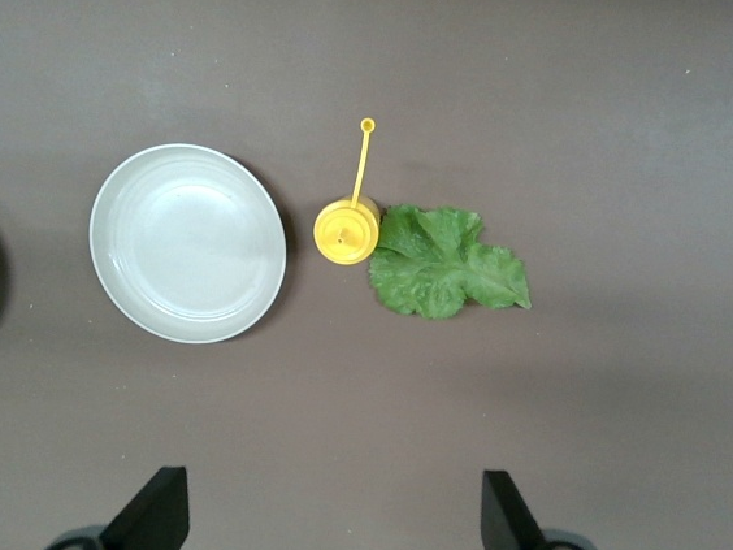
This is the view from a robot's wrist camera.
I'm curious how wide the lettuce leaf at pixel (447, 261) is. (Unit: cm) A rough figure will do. 11 cm
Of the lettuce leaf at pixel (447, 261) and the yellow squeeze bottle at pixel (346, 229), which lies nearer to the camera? the yellow squeeze bottle
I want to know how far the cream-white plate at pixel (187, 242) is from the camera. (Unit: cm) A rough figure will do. 51 cm
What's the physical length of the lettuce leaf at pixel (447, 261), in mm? 151 mm
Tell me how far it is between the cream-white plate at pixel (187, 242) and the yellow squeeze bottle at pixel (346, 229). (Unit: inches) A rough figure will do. 9 in
